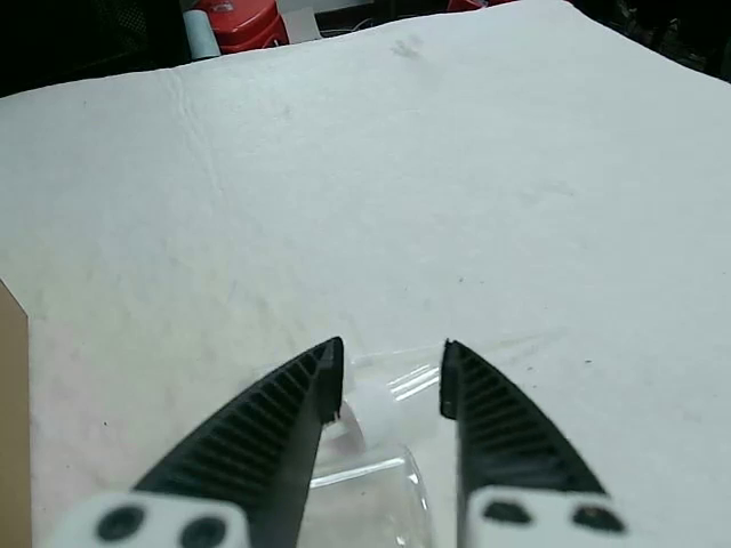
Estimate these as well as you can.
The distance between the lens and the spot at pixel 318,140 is 34 centimetres.
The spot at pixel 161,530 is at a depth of 7 centimetres.
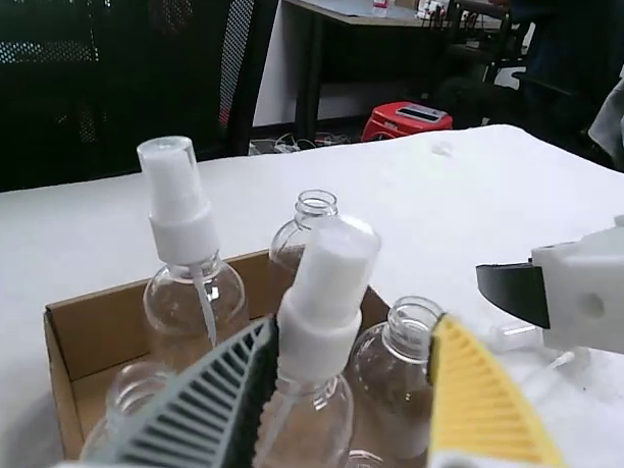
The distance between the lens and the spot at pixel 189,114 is 60 centimetres.
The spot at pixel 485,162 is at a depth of 57 centimetres.
